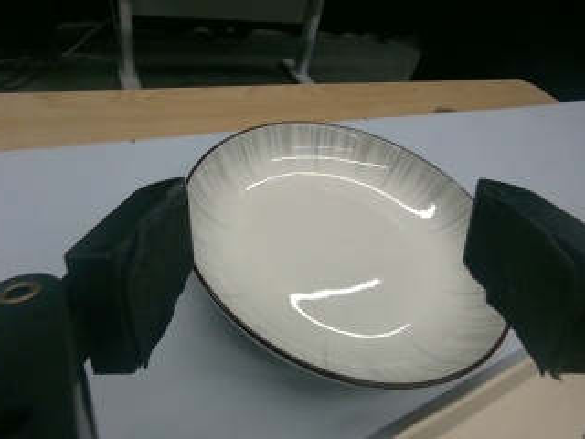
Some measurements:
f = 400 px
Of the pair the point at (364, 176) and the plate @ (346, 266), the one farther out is the point at (364, 176).
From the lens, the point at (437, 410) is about 6.7 inches away.
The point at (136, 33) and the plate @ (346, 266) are 71.2 inches apart.
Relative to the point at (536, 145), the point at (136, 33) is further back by 50.7 inches.
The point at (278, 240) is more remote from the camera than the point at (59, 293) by 6.7 inches.
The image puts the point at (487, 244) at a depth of 3.8 inches.
